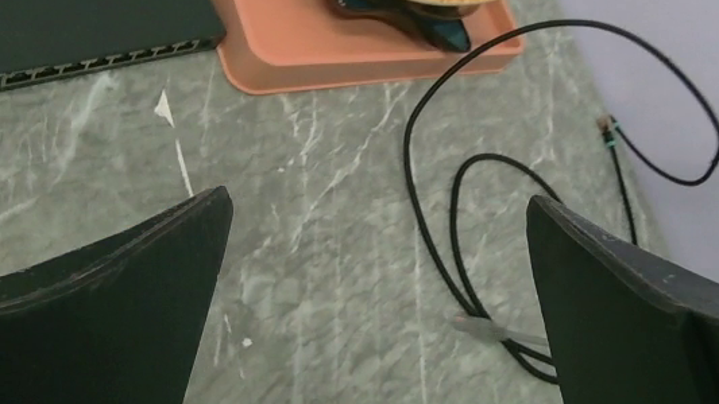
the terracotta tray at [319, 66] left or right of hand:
left
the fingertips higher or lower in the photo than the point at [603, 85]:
lower
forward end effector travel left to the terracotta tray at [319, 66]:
21.9cm
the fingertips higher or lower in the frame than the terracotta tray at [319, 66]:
lower
